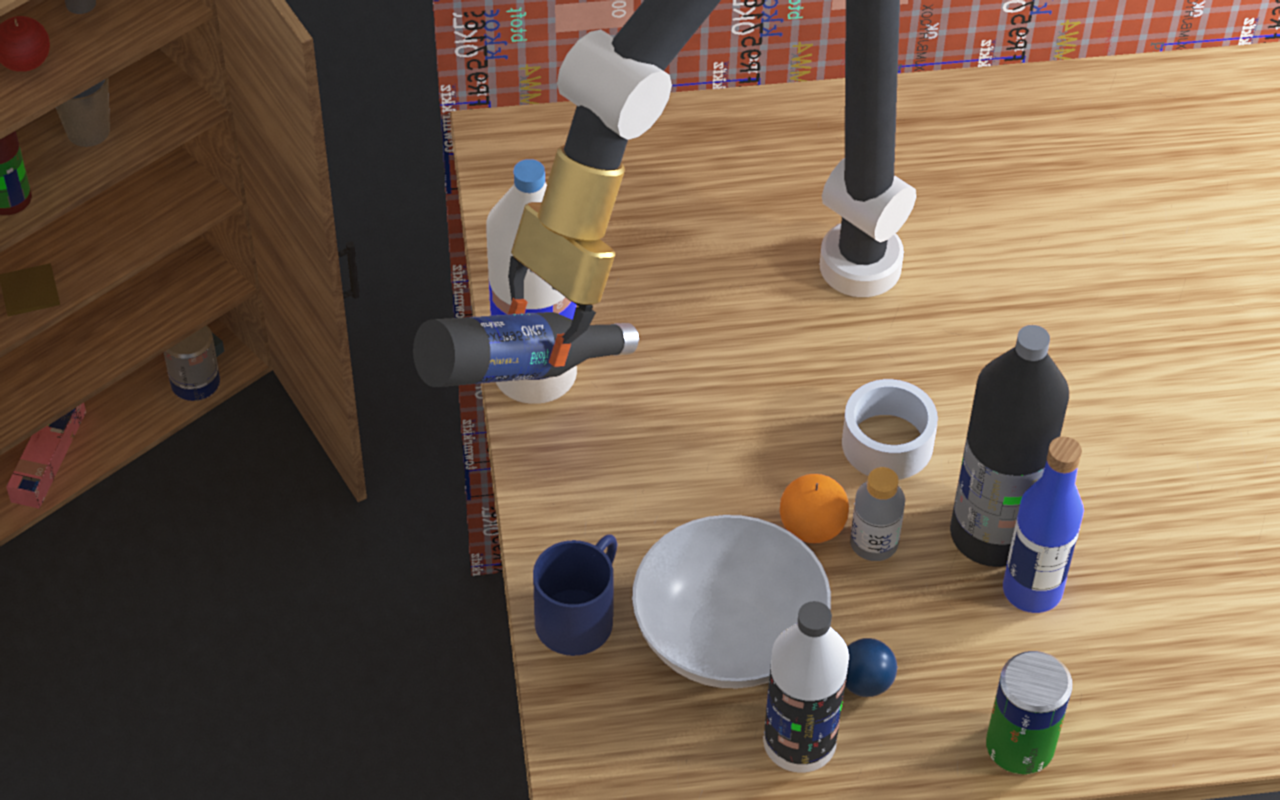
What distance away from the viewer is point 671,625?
2.584 m

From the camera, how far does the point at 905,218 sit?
2.802m

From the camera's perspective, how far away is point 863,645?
2520mm

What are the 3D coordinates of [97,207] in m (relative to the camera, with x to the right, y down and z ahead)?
(-0.757, -0.269, 3.681)

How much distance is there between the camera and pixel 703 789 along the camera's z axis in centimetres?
248.4

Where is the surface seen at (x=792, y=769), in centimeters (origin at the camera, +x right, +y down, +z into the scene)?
(14.4, 35.0, 249.4)

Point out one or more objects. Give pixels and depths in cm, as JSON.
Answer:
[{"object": "bowl", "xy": [724, 597], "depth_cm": 261.2}]

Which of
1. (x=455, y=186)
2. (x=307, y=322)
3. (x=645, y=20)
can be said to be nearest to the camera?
(x=645, y=20)

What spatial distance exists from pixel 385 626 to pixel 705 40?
1117 mm

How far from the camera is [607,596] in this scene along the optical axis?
2523 millimetres

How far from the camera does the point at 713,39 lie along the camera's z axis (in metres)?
2.983

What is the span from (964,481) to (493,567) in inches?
51.25

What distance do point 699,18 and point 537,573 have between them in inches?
22.92

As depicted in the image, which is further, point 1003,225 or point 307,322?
point 307,322

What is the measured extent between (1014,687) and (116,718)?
1612 mm

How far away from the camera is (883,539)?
261.6 cm

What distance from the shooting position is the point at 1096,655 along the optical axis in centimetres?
258.1

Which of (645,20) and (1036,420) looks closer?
(645,20)
